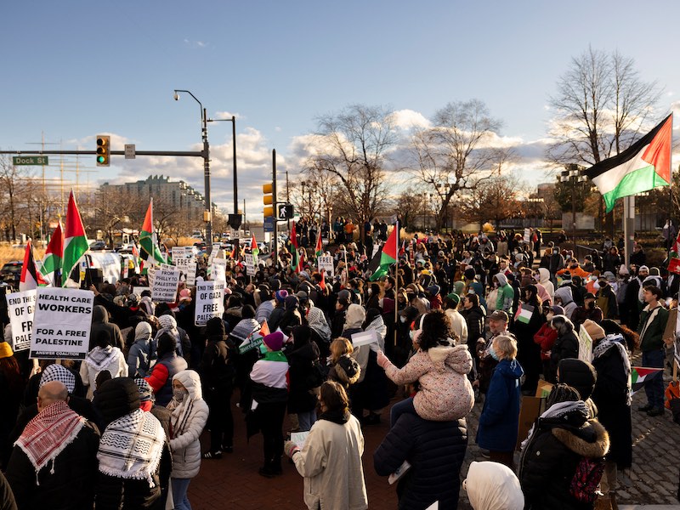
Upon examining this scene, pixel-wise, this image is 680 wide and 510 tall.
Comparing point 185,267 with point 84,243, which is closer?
point 84,243

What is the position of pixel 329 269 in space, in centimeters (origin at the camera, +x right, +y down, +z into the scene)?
(-33, 47, 1786)

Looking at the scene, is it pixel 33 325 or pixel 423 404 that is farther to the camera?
pixel 33 325

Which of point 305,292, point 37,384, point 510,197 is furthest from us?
point 510,197

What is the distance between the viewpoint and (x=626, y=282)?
48.2 ft

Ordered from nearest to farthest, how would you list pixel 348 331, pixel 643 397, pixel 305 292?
pixel 348 331 < pixel 643 397 < pixel 305 292

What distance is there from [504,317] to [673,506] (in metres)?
2.73

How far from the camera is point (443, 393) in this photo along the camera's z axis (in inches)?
165

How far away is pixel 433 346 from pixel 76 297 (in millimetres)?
4574

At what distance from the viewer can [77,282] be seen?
16.4m

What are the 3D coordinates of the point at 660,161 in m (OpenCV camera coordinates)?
(6.02, -1.75, 10.71)

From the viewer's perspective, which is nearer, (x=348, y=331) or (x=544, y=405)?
(x=544, y=405)

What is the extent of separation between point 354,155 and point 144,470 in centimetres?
3638

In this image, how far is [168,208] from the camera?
79196 millimetres

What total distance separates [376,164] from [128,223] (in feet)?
151

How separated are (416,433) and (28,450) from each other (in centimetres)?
261

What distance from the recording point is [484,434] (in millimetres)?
5808

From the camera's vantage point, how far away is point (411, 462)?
4221 mm

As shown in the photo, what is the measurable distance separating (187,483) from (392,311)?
616 centimetres

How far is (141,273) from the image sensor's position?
19818 millimetres

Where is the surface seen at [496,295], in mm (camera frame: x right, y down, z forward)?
(3571, 920, 12966)

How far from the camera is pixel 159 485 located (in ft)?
13.3

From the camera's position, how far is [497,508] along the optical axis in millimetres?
2802
